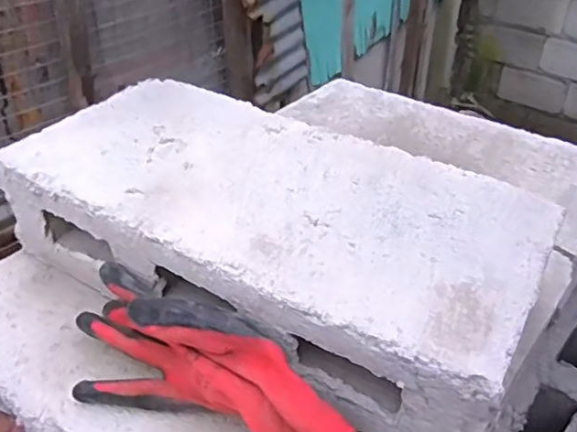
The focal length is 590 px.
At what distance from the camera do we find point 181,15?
75.83 inches

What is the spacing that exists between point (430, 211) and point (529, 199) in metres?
0.080

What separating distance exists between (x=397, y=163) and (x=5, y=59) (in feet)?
4.660

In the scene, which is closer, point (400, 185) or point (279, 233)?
point (279, 233)

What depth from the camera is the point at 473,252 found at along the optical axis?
1.262 feet

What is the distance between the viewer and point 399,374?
1.070 feet

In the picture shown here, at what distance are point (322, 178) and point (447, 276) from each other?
0.434 ft

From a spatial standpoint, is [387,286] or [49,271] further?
[49,271]

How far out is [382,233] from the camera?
400 mm

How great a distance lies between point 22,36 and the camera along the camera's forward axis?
1570 mm

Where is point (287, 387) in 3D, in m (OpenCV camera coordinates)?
(-0.001, 0.104, 0.352)

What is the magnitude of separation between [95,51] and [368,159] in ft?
4.814

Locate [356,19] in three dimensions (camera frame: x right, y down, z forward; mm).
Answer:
(296, -842, 2574)

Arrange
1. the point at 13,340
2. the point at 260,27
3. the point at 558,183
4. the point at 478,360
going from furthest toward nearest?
the point at 260,27
the point at 558,183
the point at 13,340
the point at 478,360

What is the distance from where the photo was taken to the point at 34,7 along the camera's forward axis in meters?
1.552

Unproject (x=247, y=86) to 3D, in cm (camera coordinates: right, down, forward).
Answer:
(-14.7, -47.1, 219.1)

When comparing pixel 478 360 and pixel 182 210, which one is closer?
pixel 478 360

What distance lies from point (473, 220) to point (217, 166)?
0.644 ft

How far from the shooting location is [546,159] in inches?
25.21

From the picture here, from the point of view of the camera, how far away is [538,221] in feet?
1.345

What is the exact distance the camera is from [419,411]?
332 millimetres

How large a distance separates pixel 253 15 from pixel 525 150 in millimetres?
1559

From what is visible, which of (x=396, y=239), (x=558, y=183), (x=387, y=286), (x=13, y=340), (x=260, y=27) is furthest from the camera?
(x=260, y=27)
